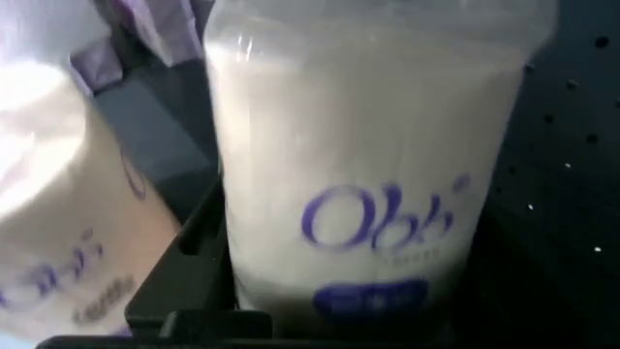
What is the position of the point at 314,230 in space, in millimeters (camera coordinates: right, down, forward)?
(1, 12, 70)

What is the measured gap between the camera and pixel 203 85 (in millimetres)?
403

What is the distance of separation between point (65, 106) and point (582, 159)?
0.304 metres

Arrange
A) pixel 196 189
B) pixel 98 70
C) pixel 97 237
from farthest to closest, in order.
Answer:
1. pixel 98 70
2. pixel 196 189
3. pixel 97 237

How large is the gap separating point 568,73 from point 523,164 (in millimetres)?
76

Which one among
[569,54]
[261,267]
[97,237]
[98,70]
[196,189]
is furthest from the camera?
[98,70]

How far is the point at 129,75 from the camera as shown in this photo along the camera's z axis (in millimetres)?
423

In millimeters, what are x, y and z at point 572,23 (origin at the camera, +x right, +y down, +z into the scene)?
(166, -95, 200)

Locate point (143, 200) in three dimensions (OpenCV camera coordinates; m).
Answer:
(-0.065, 0.010, 0.124)

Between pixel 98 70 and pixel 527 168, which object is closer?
pixel 527 168

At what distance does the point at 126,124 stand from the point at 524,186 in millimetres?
398

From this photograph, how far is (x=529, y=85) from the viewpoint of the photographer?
0.755 feet

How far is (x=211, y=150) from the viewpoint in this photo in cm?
32.0

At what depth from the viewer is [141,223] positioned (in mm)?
120

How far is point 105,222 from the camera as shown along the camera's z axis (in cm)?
10.0

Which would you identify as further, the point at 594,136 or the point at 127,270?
the point at 594,136

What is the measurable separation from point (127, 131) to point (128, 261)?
276 millimetres

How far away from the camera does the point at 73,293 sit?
10.2 cm

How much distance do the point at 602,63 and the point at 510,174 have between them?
3.99 inches

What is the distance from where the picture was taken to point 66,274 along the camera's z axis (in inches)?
3.76

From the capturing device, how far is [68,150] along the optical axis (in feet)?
0.291

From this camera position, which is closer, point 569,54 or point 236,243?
point 236,243

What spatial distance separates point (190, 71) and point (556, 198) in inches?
16.84
